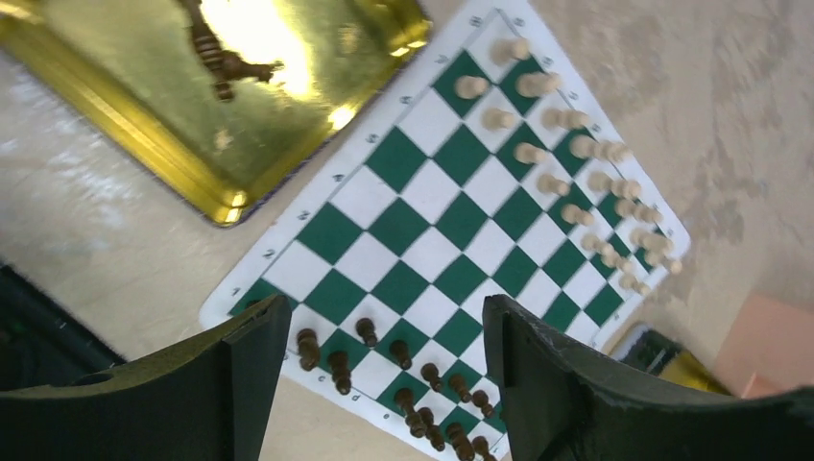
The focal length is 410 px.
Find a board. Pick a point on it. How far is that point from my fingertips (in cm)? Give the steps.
Where the fingertips would meet: at (391, 304), depth ≈ 14.8 cm
Board: at (422, 228), depth ≈ 32.6 cm
Forward = object depth - fingertip depth = 32.6 - 14.8 = 17.8 cm
Right of the fingertips ≈ 1.5 cm
Down from the fingertips ≈ -3.0 cm
Straight-line distance = √(forward² + right² + down²) = √(17.8² + 1.5² + (-3.0)²) = 18.1 cm
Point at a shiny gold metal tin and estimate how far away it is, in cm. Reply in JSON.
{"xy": [108, 50], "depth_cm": 23.4}
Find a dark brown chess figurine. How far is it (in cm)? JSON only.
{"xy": [229, 69], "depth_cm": 25.4}
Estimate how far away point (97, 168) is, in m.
0.25
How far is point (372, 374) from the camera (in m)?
0.35
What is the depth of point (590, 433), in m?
0.06
